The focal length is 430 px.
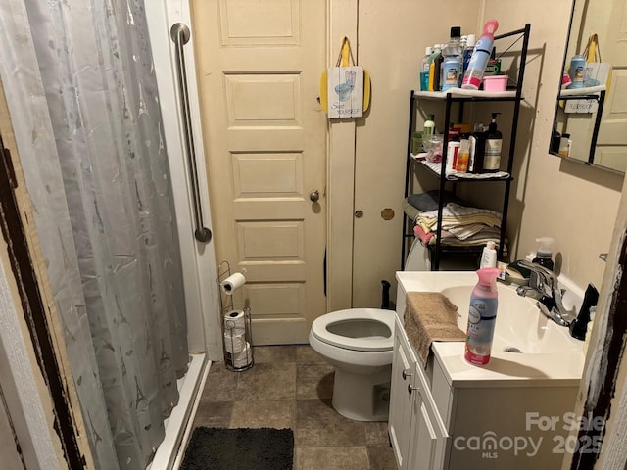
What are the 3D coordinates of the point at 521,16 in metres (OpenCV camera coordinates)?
(0.77, -0.81, 1.59)

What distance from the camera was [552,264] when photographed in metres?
1.38

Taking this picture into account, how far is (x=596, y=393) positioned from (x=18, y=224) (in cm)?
69

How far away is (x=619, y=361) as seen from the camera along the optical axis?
468 millimetres

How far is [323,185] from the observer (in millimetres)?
2336

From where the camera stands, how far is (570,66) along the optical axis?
4.25 feet

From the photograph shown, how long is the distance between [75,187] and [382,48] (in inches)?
57.6

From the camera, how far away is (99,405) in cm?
125

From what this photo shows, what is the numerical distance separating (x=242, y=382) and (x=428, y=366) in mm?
1385

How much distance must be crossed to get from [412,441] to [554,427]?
0.50 metres

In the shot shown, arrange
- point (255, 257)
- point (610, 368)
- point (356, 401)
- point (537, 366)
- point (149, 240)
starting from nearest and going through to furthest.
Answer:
point (610, 368) < point (537, 366) < point (149, 240) < point (356, 401) < point (255, 257)

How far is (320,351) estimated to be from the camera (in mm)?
1915

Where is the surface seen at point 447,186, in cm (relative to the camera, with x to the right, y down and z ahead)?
(70, -25, 224)

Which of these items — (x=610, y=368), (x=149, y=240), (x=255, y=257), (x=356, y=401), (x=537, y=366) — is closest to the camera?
(x=610, y=368)

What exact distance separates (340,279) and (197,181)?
2.99ft

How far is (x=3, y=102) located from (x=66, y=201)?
0.71 meters

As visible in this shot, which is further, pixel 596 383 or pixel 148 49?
pixel 148 49

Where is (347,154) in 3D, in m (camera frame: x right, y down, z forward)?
(0.17, -0.40, 2.13)

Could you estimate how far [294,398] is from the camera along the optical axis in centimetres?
219

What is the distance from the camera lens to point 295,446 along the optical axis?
1.89 metres

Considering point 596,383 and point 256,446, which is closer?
point 596,383

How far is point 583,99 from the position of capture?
1238 millimetres

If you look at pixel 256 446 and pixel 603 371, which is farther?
pixel 256 446
